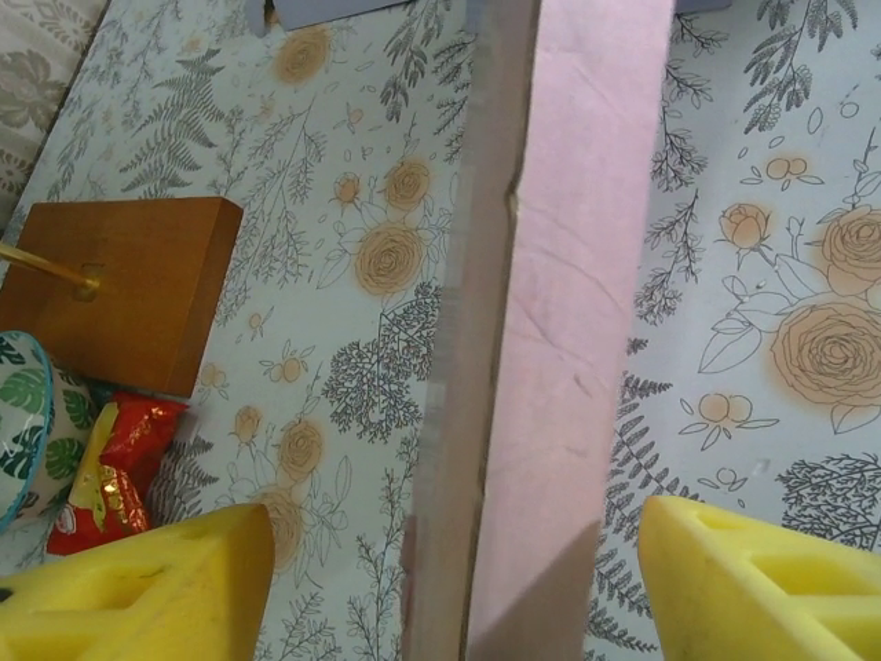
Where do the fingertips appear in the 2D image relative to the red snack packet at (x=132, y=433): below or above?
below
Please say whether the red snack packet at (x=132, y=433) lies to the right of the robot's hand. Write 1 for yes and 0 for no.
0
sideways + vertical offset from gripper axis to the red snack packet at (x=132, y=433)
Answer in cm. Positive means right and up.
[-16.2, -9.4]
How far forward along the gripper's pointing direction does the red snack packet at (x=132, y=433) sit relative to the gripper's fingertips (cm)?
15.2
